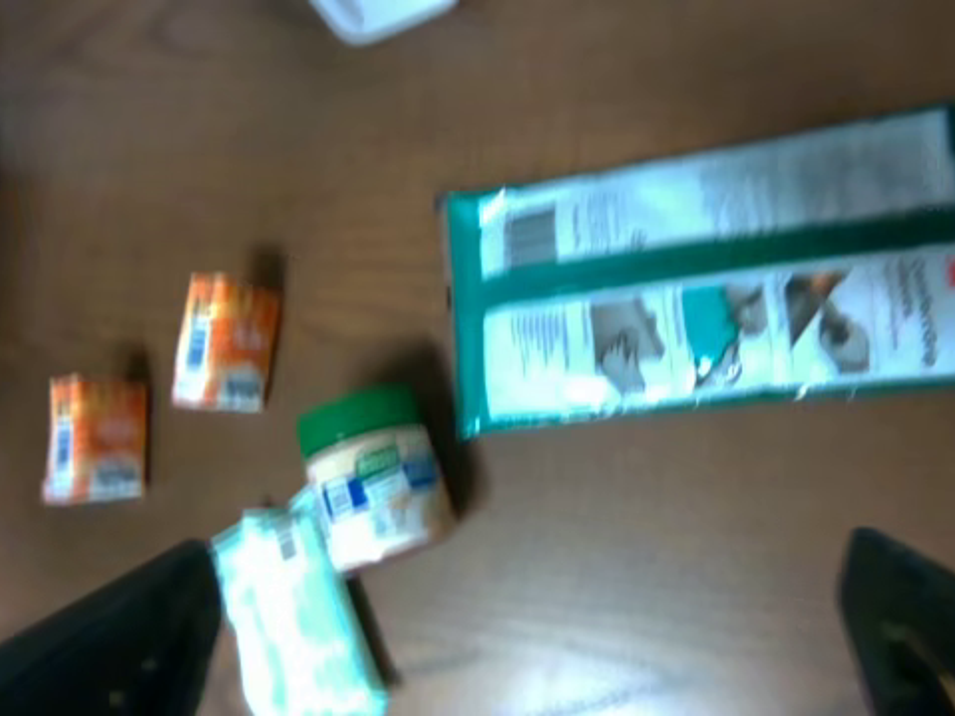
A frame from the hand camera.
With the gripper as reference, the packet at pixel (233,309) sits to the left.
Relative to the gripper, the jar at pixel (375,478) is on the left.
Right now, the barcode at pixel (530,229) is 0.29m from the gripper tips.
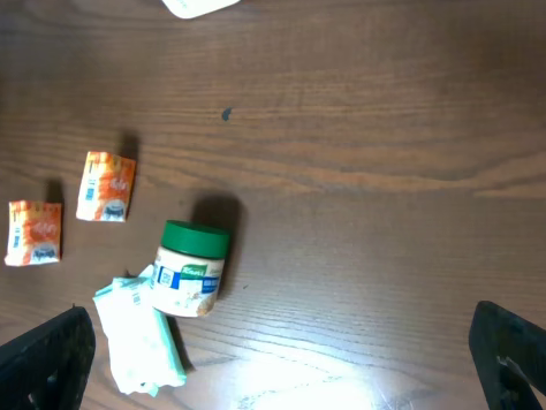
With the gripper as reference, the packet at pixel (33,236) sits to the left.
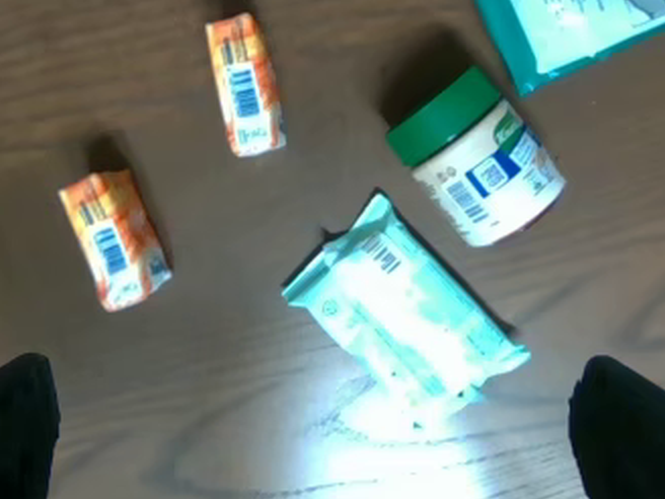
With the gripper as reference, the packet at pixel (374,287) sits to the right.
